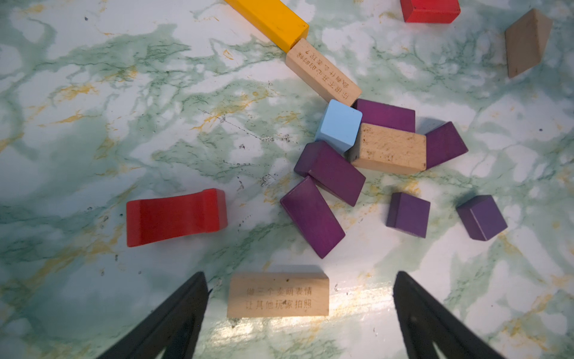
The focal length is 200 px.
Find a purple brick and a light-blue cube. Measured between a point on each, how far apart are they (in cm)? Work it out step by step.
Purple brick: pixel (303, 203), depth ≈ 16.0 cm
Light-blue cube: pixel (337, 131), depth ≈ 16.5 cm
Offset in the image plane ≈ 6.1 cm
Depth offset = 16.5 - 16.0 = 0.5 cm
Distance = sqrt(offset in the image plane^2 + depth offset^2) = sqrt(6.1^2 + 0.5^2) = 6.1 cm
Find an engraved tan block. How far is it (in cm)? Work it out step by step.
Pixel: (326, 79)
Opposite edges: (291, 48), (352, 103)
Span in pixels = sqrt((352 - 291)^2 + (103 - 48)^2) = 82 px
True span ≈ 7.5 cm
Depth = focal length * true span / span in pixels = 200 * 7.5 / 82 = 18.3 cm
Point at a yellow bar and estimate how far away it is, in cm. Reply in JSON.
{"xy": [279, 24], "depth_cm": 19.1}
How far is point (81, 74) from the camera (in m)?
0.17
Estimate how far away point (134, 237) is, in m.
0.13
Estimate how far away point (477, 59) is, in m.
0.24
